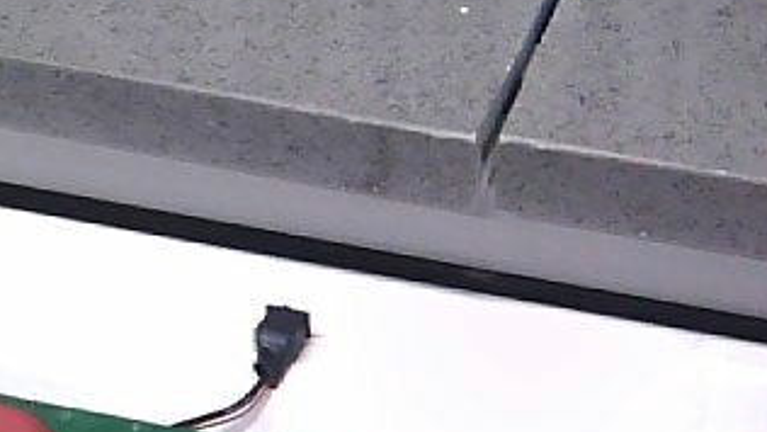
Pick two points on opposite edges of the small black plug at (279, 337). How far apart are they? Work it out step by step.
True size ≈ 3.5 cm
Endpoints: (259, 375), (295, 309)
Size in the image = √((295 − 259)² + (375 − 309)²) = 75 px
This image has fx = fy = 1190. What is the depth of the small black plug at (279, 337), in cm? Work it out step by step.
Distance from the camera = focal length × true size / size in the image = 1190 × 3.5 / 75 = 55.5 cm
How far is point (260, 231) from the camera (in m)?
0.595
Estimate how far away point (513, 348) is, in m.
0.550
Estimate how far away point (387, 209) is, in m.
0.560
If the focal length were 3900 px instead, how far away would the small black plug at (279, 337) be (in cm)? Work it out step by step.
Distance from the camera = focal length × true size / size in the image = 3900 × 3.5 / 75 = 182.0 cm
